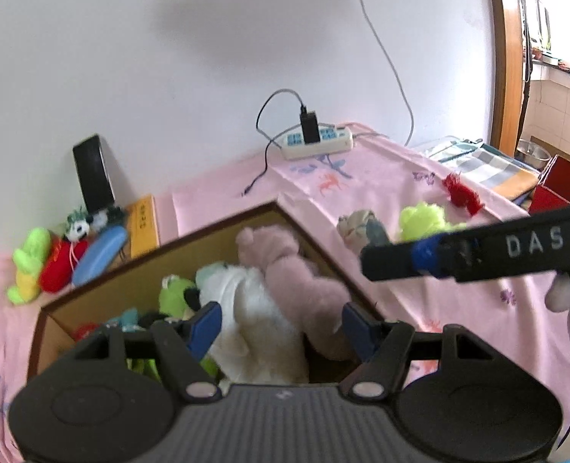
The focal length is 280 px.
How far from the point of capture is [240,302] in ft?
0.652

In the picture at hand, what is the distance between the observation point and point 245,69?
0.571 m

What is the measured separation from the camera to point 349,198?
0.477 metres

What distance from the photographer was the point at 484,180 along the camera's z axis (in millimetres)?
608

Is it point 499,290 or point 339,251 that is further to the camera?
point 339,251

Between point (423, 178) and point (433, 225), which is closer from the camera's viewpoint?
point (433, 225)

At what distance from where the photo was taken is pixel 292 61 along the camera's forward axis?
1.983 feet

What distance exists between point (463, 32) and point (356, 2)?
573 mm

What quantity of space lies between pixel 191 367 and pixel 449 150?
3.216 ft

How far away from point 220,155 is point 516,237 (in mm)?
658

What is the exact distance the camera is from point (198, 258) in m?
0.303

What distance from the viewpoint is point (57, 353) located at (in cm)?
22.1

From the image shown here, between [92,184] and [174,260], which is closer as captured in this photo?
[174,260]

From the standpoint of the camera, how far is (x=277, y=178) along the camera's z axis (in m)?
0.579

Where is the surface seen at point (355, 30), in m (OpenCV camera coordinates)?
(0.193, -0.552, 0.618)

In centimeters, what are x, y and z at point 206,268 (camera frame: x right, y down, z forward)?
(-8.7, 4.1, 30.3)

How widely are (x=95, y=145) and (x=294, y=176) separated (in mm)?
436

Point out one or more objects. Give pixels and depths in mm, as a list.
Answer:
- brown cardboard box (211,253): 307 mm
- red toy (462,194): 393 mm
- white wall (163,61): 482 mm
- white plush (254,313): 195 mm
- pink plush (277,267): 216 mm
- power strip (336,142): 619 mm
